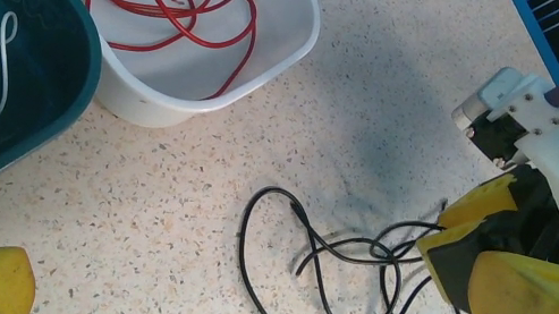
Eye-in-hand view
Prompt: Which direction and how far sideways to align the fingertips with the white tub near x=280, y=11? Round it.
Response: My estimate is 2 centimeters to the right.

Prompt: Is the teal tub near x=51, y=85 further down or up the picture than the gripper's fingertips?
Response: The teal tub near x=51, y=85 is further up in the picture.

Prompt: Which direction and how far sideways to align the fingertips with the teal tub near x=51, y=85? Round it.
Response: My estimate is 11 centimeters to the left.

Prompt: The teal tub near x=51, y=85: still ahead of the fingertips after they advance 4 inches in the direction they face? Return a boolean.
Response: True

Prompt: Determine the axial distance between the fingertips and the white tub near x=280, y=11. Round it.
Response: Roughly 25 centimeters ahead of the tips.

